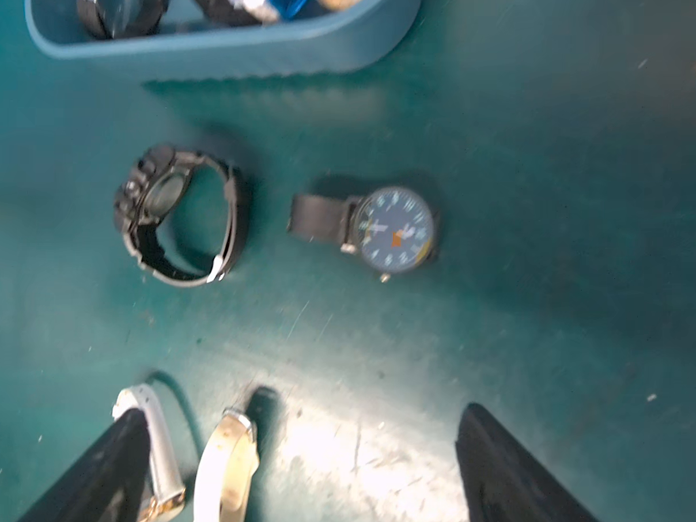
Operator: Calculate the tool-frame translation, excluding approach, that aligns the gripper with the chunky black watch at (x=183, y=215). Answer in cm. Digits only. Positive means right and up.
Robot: -7.4, -2.4
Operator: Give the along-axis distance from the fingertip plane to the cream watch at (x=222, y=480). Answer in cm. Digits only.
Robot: 5.1
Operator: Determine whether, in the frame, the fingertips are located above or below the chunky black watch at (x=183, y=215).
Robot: below
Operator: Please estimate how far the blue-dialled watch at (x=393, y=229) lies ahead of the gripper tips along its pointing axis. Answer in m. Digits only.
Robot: 0.105
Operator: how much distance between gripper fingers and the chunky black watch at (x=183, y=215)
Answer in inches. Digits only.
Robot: 7.2
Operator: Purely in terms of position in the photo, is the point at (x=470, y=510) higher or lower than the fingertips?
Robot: lower
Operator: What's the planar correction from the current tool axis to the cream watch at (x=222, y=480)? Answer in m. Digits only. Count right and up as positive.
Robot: -0.035, -0.101
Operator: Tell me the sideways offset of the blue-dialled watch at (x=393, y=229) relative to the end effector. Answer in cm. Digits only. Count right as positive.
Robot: 4.8
